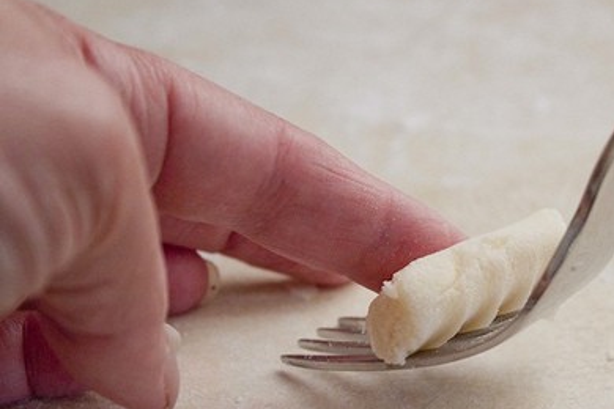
**How far away from the viewer does the raw dough piece near 462,287 sit (mm)? Just the number.**
246

**Estimate the physical length of the raw dough piece near 462,287 from the picture. In mm, please. Just the number.**
37

**What does the raw dough piece near 462,287 measure across (mm)? Just the number.**
14

